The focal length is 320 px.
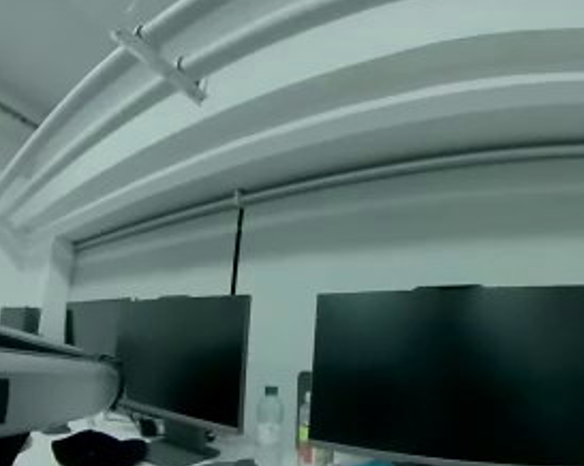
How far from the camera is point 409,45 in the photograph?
39.11 inches

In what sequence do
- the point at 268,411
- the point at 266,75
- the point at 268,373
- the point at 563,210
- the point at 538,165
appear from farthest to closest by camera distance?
the point at 266,75 > the point at 268,373 > the point at 538,165 > the point at 563,210 > the point at 268,411

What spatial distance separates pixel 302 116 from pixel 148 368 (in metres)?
1.08

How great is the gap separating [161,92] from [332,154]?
0.72m

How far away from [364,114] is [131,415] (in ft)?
4.39

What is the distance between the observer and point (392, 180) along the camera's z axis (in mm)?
1201

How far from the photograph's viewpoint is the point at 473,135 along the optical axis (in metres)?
1.00

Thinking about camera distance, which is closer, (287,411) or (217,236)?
(287,411)

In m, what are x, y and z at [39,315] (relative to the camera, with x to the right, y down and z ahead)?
(-1.593, 0.439, 1.733)

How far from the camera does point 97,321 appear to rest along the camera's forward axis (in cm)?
116.3

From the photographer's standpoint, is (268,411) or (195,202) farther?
(195,202)

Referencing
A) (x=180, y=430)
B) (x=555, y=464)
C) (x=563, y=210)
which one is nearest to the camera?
(x=555, y=464)

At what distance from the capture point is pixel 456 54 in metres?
0.96

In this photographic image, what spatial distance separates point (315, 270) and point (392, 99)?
683 millimetres

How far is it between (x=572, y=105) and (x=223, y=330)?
3.873 ft

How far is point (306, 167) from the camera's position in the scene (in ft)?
4.33

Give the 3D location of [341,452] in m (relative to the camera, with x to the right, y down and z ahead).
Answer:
(0.087, 0.405, 0.506)

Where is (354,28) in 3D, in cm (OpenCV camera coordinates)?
(21.4, -77.4, 114.7)

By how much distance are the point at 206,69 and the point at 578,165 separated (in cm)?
133.0

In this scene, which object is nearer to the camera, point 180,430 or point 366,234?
point 180,430

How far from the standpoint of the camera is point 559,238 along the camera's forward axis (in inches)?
32.97

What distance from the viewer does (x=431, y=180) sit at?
112.2cm

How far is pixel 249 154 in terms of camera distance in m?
1.32
